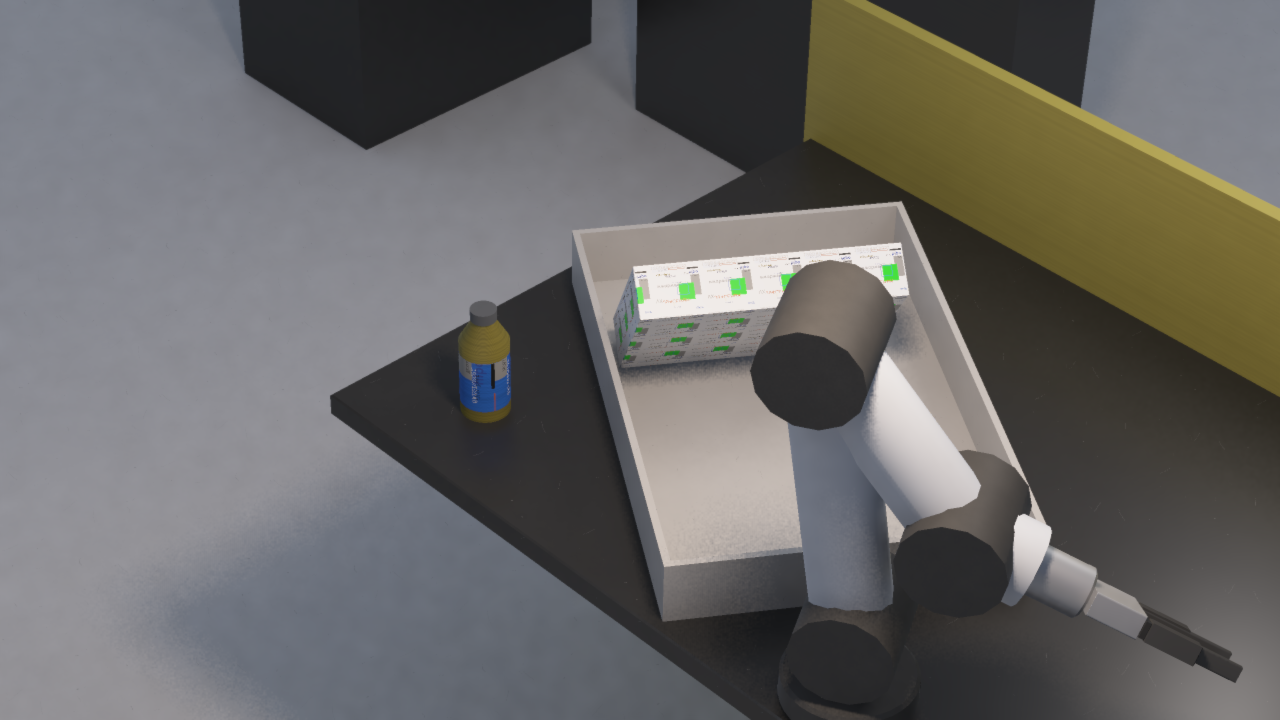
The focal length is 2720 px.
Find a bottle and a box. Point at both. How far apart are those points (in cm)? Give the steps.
Bottle: at (484, 366), depth ≈ 298.7 cm
Box: at (725, 302), depth ≈ 293.9 cm
Offset across the image ≈ 27.2 cm
Depth offset = 298.7 - 293.9 = 4.8 cm
Distance = √(offset across the image² + depth offset²) = √(27.2² + 4.8²) = 27.6 cm
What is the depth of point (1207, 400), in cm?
308.8
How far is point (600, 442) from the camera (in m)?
3.01
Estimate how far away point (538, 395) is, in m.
3.08
